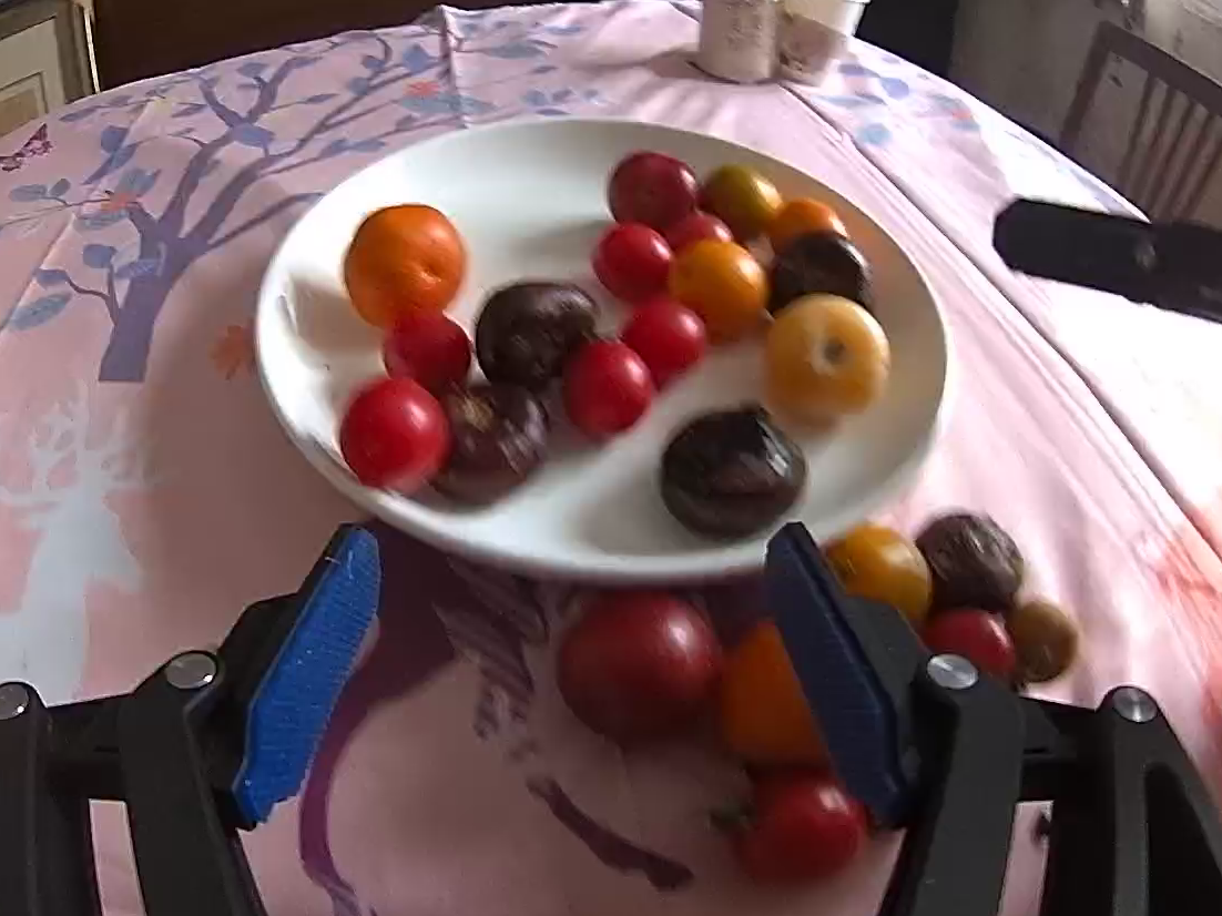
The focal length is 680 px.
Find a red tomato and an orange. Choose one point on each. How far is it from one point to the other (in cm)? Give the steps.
Red tomato: at (393, 429), depth ≈ 16.9 cm
Orange: at (401, 261), depth ≈ 23.4 cm
Difference across the image ≈ 5.5 cm
Depth difference = 23.4 - 16.9 = 6.5 cm
Total distance = sqrt(difference across the image^2 + depth difference^2) = sqrt(5.5^2 + 6.5^2) = 8.5 cm
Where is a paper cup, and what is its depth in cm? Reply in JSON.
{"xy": [817, 23], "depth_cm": 46.7}
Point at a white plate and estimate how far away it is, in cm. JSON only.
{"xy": [513, 176], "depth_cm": 32.4}
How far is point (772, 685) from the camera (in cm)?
13.0
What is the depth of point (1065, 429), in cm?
23.4
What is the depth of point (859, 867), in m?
0.125
